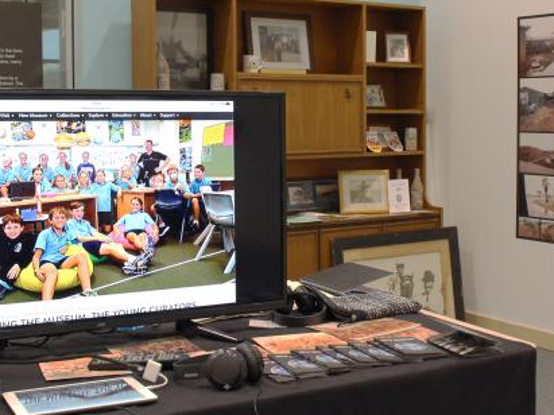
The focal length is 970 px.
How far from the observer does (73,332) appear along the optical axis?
215 centimetres

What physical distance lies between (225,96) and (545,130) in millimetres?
3463

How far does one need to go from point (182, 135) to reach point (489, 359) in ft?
2.84

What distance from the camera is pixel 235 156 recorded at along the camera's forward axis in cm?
229

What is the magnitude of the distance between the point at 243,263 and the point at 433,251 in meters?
3.54

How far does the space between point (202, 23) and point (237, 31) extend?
0.20 m

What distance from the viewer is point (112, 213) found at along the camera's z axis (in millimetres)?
2149

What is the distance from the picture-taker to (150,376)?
197 centimetres

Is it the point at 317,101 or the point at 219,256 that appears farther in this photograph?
the point at 317,101

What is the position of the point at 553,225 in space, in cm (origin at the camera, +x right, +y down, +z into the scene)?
(153, 10, 535)

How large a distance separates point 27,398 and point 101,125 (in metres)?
0.62

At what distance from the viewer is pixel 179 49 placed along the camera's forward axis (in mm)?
5124

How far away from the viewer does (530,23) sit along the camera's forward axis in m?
5.40

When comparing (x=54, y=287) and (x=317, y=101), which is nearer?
(x=54, y=287)

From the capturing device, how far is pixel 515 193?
5562 millimetres

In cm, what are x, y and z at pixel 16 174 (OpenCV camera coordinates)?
(-54, -7, 203)

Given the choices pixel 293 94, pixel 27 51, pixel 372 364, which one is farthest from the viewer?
pixel 293 94

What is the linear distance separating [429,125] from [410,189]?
477 mm

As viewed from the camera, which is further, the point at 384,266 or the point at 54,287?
the point at 384,266

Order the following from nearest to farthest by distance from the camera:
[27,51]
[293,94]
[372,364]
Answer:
[372,364] → [27,51] → [293,94]

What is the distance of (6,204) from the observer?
6.65ft

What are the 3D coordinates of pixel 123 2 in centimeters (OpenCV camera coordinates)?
(-80, -108, 512)

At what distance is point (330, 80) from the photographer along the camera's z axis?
5410 millimetres
